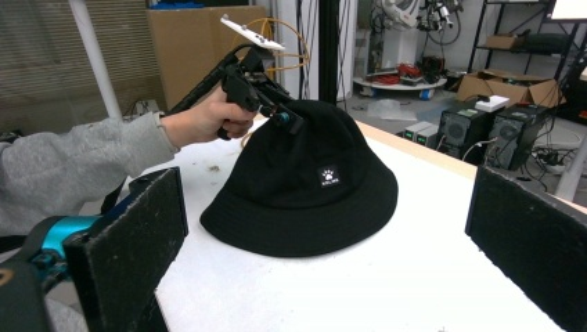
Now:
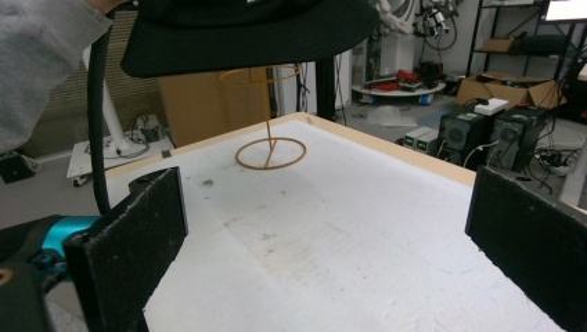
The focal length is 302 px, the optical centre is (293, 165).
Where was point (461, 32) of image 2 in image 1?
[465, 27]
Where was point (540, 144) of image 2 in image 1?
[538, 143]
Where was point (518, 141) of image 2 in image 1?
[517, 139]
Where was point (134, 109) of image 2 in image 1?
[134, 94]
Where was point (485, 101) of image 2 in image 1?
[486, 98]
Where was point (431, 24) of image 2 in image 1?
[435, 18]
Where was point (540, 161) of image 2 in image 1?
[537, 159]
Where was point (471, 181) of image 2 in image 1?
[471, 176]
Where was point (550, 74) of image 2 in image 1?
[551, 73]
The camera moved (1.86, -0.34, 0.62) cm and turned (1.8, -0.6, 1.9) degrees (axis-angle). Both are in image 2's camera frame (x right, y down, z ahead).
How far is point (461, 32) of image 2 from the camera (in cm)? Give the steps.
Same point in image 1: (465, 27)
Lens distortion: small
With the camera's turn undone = (465, 27) rotated by (-1.8, 0.6, -1.9) degrees = (462, 32)
Parallax in x = 462 − 461 = 1 px, too small to triangulate
Estimated depth ≈ 331.6 cm
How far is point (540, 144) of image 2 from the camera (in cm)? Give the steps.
Same point in image 1: (538, 143)
Lens distortion: small
With the camera's turn undone = (538, 143) rotated by (-1.8, 0.6, -1.9) degrees = (542, 144)
Parallax in x = 542 − 540 = 2 px, too small to triangulate
Estimated depth ≈ 203.2 cm
